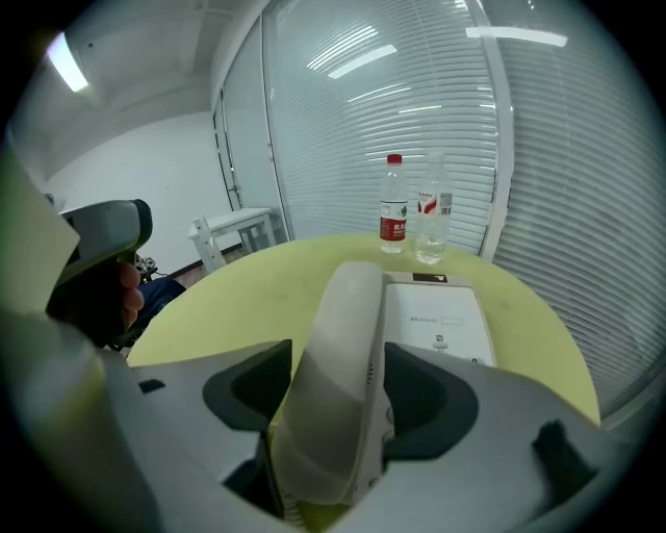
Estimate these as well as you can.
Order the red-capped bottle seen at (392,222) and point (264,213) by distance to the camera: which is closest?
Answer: The red-capped bottle seen at (392,222) is nearer.
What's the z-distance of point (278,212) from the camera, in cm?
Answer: Maybe 111.4 cm.
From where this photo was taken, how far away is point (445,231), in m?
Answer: Point (445,231) sits about 0.283 m away.
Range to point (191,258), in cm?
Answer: The depth is 224.5 cm.
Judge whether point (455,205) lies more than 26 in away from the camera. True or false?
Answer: False.
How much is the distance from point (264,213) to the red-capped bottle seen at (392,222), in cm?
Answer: roughly 105.8 cm
